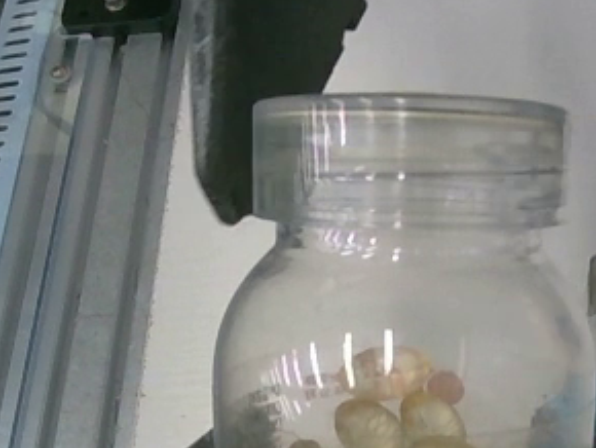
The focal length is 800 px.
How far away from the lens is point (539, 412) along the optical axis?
0.088 meters

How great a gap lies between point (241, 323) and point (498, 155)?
0.036 meters

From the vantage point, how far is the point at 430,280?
0.284ft

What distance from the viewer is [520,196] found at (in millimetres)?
88

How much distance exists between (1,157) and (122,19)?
10.7 cm

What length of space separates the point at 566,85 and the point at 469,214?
36.3 cm

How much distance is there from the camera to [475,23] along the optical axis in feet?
1.491

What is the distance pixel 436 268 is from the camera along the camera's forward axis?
0.087m

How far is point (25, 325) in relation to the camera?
0.419 meters

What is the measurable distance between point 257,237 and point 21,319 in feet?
0.414

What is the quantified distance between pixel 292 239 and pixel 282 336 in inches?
0.45

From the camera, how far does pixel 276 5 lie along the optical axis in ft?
0.464

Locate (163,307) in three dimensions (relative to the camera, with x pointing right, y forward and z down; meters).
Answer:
(-0.065, 0.403, 0.042)

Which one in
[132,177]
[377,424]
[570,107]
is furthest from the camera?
[132,177]

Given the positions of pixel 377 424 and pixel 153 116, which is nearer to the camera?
pixel 377 424

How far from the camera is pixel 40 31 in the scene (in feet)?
1.736

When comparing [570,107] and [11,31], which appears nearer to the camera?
[570,107]

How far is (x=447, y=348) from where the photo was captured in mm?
85

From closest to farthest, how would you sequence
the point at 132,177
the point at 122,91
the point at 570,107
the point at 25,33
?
the point at 570,107 < the point at 132,177 < the point at 122,91 < the point at 25,33

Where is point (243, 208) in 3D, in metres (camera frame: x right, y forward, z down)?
(-0.008, 0.135, -0.002)

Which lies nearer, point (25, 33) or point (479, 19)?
point (479, 19)

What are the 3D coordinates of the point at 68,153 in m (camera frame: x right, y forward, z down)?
(-0.124, 0.472, -0.037)

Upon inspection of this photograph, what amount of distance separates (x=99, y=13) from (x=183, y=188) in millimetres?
140
